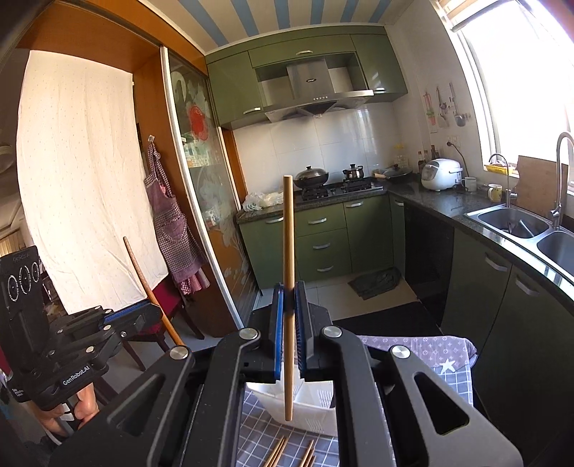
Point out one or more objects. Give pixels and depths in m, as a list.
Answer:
- light chopstick (288, 252): 0.122 m

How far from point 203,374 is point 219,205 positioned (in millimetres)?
1617

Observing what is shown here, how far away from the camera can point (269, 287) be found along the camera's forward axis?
2.040m

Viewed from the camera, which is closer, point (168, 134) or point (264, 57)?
point (168, 134)

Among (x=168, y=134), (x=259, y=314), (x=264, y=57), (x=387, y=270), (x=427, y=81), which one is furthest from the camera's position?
(x=387, y=270)

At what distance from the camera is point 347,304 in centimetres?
168.2

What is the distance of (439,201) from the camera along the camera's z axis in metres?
1.061

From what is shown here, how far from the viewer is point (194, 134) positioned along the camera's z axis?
1.325m

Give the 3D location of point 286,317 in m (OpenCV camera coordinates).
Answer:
(0.001, 0.042, 0.111)

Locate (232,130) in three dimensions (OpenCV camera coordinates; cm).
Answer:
(-54.8, -109.4, 205.3)

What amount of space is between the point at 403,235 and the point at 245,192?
1.545 metres

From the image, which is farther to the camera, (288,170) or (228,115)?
(288,170)

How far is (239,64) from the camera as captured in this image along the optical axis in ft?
4.845

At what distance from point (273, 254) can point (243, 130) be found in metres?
1.292

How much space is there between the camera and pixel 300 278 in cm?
197.1

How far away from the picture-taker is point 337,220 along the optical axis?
5.743ft

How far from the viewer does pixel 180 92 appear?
44.90 inches

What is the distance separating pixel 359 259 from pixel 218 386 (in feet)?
6.377
